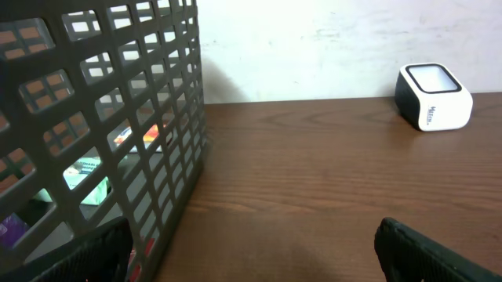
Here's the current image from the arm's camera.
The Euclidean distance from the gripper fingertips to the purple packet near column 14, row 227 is 0.311 m.
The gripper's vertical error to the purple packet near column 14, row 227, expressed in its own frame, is 0.128 m down.
